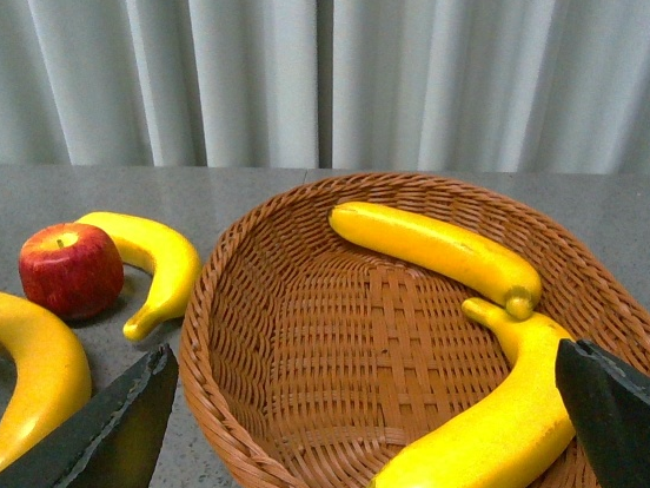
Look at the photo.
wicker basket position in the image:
291,315
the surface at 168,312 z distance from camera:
33.7 cm.
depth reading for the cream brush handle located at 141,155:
No cream brush handle in view.
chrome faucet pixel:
Not in view.
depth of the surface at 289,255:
39.5 cm.
